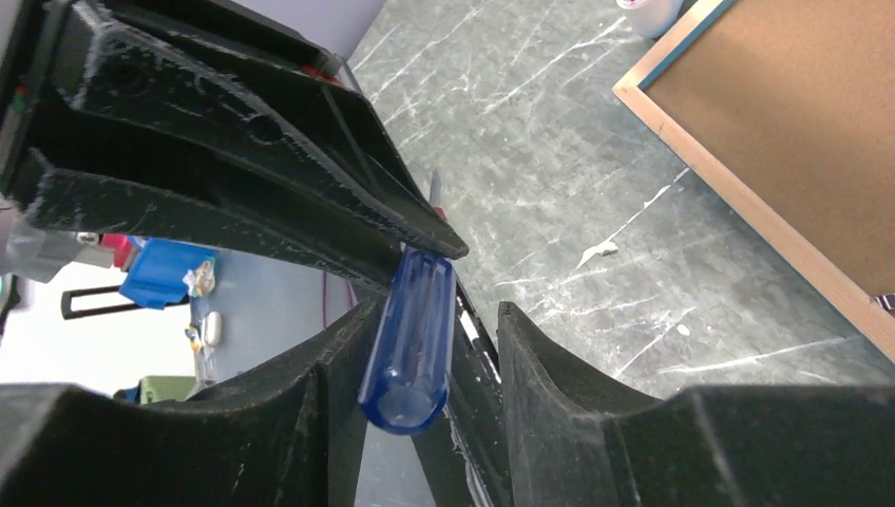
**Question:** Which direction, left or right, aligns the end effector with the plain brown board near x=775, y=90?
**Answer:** Right.

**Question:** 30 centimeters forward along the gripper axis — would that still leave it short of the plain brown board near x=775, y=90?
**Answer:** No.

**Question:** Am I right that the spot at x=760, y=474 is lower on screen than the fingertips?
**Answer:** Yes.

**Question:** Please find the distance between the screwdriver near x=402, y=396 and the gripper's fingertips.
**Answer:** 1.7 inches.

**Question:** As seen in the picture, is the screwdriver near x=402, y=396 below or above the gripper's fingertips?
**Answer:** Below.

